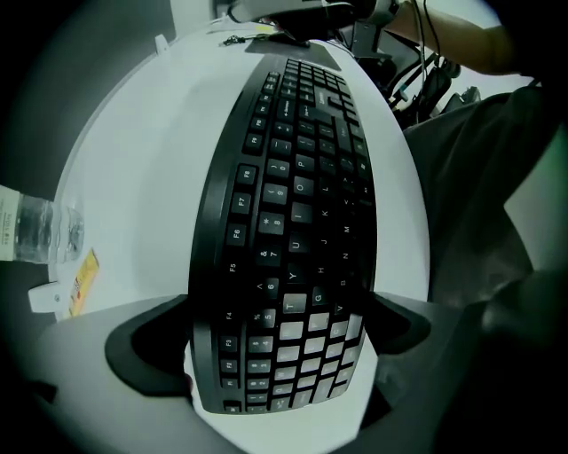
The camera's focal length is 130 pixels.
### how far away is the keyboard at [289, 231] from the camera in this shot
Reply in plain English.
Measured from the camera, the keyboard at [289, 231] is 9.6 cm away.

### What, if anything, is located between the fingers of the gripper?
A black keyboard is located between the gripper's fingers, although it is not clear whether they are touching it.

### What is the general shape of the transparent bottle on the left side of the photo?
The transparent bottle is roughly cylindrical.

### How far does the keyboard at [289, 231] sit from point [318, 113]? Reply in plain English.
The real-world distance between point [318, 113] and the keyboard at [289, 231] is approximately 13.2 cm.

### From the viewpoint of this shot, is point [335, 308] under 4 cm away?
No.

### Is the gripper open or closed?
The gripper is open, with its two fingers spread apart.

